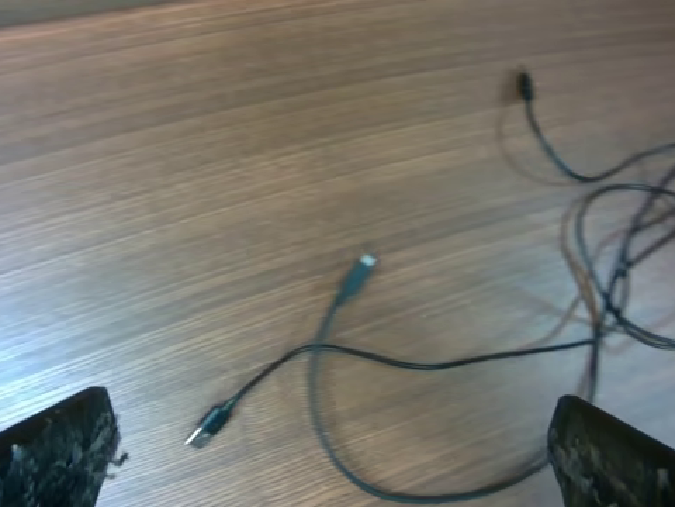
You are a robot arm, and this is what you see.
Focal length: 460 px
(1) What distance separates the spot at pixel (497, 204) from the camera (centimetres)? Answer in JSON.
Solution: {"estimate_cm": 35.2}
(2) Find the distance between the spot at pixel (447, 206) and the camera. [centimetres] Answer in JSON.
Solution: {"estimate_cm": 34.6}
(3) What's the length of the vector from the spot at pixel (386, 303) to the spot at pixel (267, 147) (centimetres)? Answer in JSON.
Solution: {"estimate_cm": 14.2}
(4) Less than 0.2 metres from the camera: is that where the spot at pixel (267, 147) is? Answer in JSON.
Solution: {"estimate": false}
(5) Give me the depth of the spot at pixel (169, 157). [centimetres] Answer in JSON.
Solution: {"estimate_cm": 32.2}
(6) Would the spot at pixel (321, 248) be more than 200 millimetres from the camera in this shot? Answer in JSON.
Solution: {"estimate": true}
